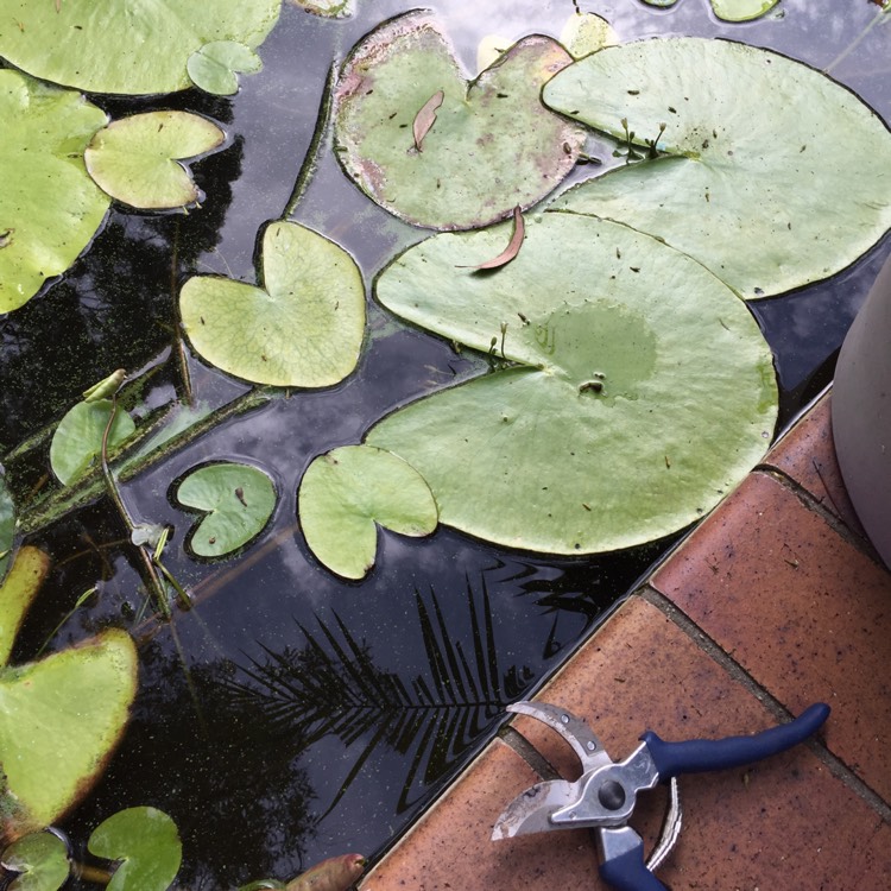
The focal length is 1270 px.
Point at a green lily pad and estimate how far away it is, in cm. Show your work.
Location: (580, 385)
Edges: (377, 296), (772, 428)
Span in pixels = √((772 − 377)² + (428 − 296)²) = 416 px
Real span ≈ 27.2 cm
Depth = focal length × real span ÷ span in pixels = 1270 × 27.2 ÷ 416 = 83.0 cm
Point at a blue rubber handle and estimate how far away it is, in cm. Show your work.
Location: (731, 745)
Edges: (655, 762), (828, 714)
Span in pixels = √((828 − 655)² + (762 − 714)²) = 180 px
Real span ≈ 9.6 cm
Depth = focal length × real span ÷ span in pixels = 1270 × 9.6 ÷ 180 = 67.7 cm
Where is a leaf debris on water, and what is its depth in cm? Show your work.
Location: (510, 245)
Edges: (486, 269), (524, 223)
Span in pixels = √((524 − 486)² + (269 − 223)²) = 60 px
Real span ≈ 4.1 cm
Depth = focal length × real span ÷ span in pixels = 1270 × 4.1 ÷ 60 = 86.8 cm
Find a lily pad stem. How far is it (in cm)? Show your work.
Location: (313, 145)
Edges: (286, 219), (335, 62)
Span in pixels = √((335 − 286)² + (219 − 62)²) = 164 px
Real span ≈ 12.1 cm
Depth = focal length × real span ÷ span in pixels = 1270 × 12.1 ÷ 164 = 93.7 cm
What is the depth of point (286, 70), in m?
0.977
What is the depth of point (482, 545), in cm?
80.7
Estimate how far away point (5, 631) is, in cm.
79.0
